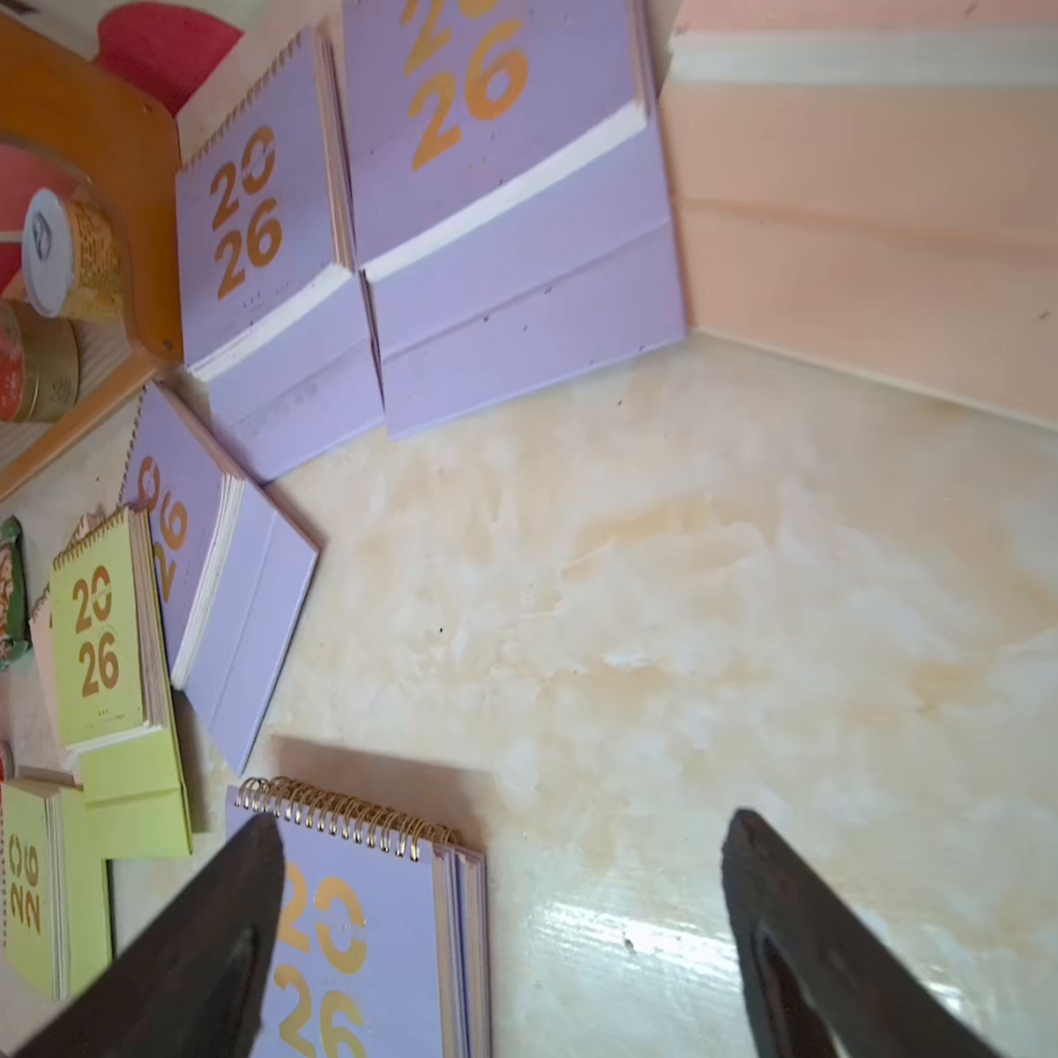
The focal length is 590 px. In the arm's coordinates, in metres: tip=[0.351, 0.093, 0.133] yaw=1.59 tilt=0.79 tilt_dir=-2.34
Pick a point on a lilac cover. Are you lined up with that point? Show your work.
Lilac cover: pixel (572, 38)
Where the gripper would land if lowered vertically: (720, 699)
Error right in the picture ~ -0.046 m
Error up in the picture ~ 0.227 m
Picture right, in the arm's axes = (cos(yaw), sin(yaw)) = (cos(1.59), sin(1.59)) = (-0.019, 1.000)
Picture up, in the arm's axes = (-sin(yaw), cos(yaw)) = (-1.000, -0.019)
Move = error right * picture right + error up * picture up = -0.046 * (-0.019, 1.000) + 0.227 * (-1.000, -0.019) = (-0.226, -0.050) m
Target = tip + move = (0.351, 0.093) + (-0.226, -0.050) = (0.125, 0.043) m
Distance to move = sqrt((-0.226)**2 + (-0.050)**2) = 0.231 m
Lined up (within 0.02 m)? 0.231 >= 0.02, so no
